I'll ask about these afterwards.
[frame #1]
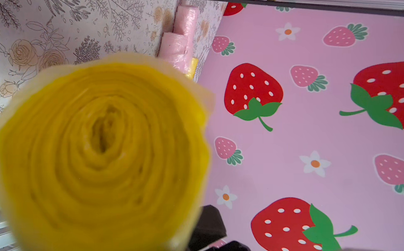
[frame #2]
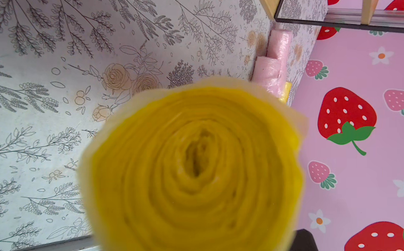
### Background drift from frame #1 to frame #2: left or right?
right

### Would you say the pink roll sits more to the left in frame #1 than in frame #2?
yes

